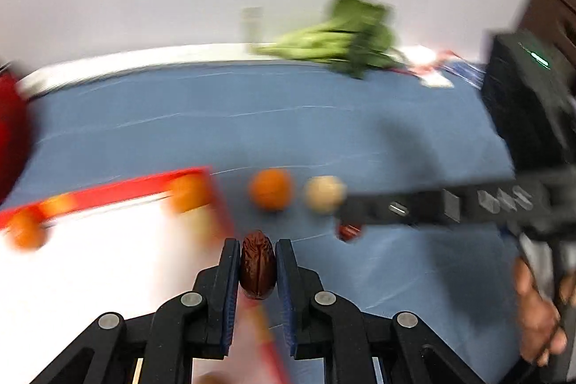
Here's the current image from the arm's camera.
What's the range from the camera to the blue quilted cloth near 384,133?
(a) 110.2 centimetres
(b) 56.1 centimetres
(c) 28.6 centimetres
c
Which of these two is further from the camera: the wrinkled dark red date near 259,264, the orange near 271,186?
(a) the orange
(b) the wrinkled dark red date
a
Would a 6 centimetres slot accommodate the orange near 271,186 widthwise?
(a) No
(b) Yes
b
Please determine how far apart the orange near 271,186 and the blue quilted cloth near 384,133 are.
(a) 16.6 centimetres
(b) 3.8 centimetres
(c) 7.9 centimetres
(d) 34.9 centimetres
a
